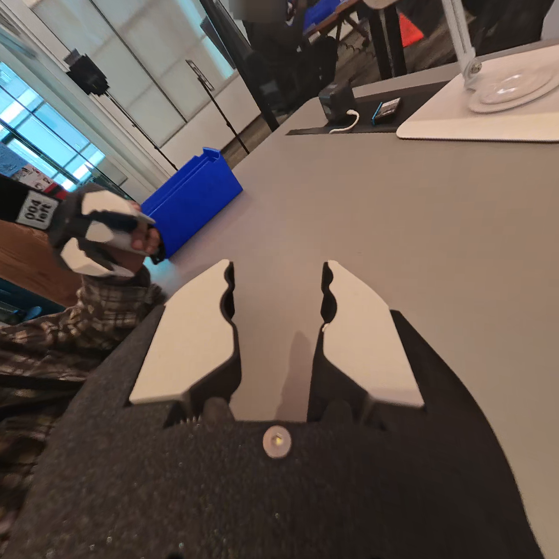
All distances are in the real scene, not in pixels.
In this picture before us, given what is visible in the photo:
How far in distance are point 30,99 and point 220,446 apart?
5520 mm

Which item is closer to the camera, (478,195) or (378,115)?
(478,195)

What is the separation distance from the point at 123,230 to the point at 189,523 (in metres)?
0.341

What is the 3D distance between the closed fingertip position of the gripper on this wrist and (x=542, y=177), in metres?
0.252

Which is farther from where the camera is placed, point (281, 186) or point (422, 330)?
point (281, 186)

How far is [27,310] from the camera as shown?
3.219 metres

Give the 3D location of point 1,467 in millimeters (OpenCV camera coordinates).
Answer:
(-298, 202, 252)

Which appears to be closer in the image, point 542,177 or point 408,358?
point 408,358

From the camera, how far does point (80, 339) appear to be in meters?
0.393

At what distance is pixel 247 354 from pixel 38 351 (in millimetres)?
344

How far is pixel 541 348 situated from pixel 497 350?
0.81 inches

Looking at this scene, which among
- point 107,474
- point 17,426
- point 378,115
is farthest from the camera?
point 378,115

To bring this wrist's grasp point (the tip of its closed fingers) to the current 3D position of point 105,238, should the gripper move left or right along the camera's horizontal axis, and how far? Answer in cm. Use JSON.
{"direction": "left", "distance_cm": 21.1}

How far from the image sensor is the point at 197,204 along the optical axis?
21.88 inches

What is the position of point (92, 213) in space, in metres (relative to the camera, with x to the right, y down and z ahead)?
(-0.198, -0.070, 0.249)

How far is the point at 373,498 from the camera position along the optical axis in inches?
1.65

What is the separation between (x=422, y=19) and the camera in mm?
1926

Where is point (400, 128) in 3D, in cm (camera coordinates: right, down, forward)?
(18.9, -23.6, 36.7)

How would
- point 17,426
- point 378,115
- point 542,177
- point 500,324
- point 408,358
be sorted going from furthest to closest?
point 378,115 → point 17,426 → point 542,177 → point 500,324 → point 408,358

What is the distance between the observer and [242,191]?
1.932 feet

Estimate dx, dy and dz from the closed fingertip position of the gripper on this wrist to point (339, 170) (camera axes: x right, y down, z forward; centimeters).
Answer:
(10.2, -17.7, 25.7)

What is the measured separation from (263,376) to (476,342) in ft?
0.590

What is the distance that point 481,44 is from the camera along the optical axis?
1.814m

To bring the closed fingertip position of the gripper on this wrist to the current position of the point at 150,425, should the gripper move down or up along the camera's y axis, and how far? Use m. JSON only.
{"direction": "down", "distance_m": 0.043}

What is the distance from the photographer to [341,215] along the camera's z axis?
1.068 ft

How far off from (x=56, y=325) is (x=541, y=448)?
1.907ft

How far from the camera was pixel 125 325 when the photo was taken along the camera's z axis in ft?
1.284
